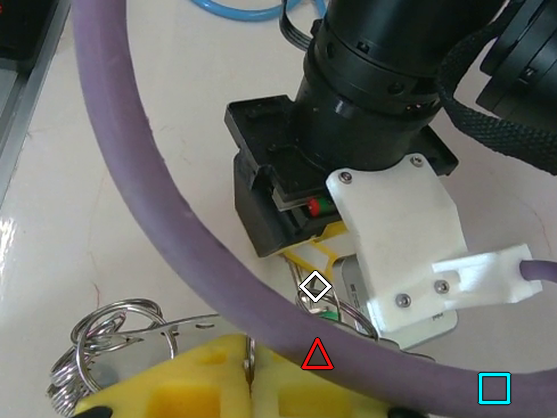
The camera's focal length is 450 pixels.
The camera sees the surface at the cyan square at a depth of 7 cm.
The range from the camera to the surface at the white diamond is 30 cm.
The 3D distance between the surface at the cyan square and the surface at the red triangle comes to 3 cm.
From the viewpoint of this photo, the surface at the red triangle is 6 cm away.
